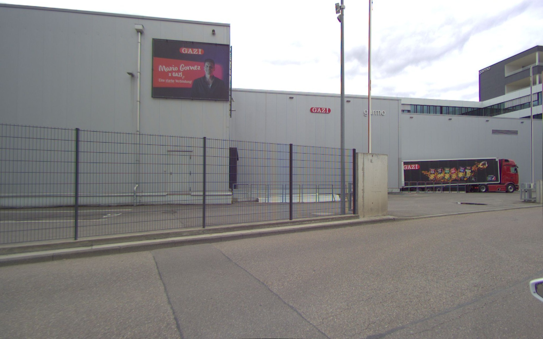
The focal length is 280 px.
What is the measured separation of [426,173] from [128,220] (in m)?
31.6

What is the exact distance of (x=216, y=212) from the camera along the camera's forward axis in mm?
10388

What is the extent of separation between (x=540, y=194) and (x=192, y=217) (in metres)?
20.7

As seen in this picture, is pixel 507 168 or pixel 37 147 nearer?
pixel 37 147

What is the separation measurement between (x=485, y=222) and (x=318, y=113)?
20616 mm

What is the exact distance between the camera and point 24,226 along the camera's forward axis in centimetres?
779

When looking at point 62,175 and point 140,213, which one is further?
point 62,175

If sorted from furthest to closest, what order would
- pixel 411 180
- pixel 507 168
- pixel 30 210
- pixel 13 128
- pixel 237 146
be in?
pixel 507 168 > pixel 411 180 > pixel 237 146 > pixel 13 128 > pixel 30 210

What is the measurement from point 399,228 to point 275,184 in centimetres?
1994

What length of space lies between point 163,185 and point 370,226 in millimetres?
10956

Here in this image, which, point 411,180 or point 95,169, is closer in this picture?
point 95,169

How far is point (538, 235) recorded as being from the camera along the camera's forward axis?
696 centimetres

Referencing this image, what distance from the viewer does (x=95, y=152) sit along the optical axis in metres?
14.1

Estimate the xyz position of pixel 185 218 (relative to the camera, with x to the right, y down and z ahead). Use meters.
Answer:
(-2.69, 1.40, 8.53)

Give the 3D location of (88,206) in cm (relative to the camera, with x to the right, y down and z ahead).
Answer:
(-869, 158, 1305)

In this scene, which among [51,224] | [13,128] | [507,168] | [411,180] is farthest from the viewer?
[507,168]

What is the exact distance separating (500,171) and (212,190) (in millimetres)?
35213

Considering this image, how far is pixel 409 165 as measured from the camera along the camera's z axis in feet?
102

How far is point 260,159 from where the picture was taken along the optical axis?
88.5 feet

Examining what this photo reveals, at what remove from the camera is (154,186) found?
14.5m

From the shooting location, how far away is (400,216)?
9544 millimetres

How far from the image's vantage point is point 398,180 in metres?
29.2

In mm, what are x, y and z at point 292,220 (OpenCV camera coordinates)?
(516, 1307, 7794)
